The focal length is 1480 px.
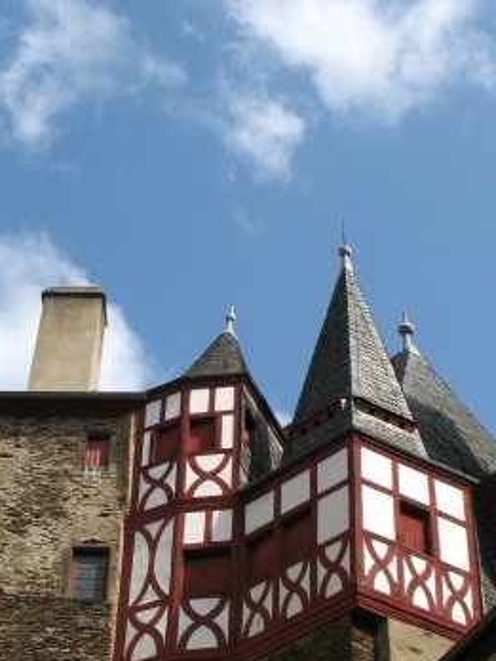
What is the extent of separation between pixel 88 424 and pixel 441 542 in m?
6.69

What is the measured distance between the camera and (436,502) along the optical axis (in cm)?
2248

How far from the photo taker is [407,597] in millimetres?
20665

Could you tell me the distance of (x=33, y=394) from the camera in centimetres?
2538

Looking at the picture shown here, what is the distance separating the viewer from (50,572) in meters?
23.0

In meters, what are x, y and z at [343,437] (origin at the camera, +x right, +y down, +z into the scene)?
(1.43, 1.61, 22.34)

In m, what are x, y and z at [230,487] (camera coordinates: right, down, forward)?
(-0.27, 2.49, 23.70)

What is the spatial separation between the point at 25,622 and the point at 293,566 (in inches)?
162

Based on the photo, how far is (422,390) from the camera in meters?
28.9

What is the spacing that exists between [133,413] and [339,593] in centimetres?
634

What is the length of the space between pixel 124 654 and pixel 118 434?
14.4 ft

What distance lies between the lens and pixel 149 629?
2209cm

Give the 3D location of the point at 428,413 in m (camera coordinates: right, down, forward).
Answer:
(3.35, 1.53, 27.45)

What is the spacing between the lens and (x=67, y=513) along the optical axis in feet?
78.4

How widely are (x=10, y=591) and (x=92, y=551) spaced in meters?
1.46

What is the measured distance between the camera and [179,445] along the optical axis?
24.4 metres

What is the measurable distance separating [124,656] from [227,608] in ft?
5.38

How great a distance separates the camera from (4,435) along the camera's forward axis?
82.1 ft
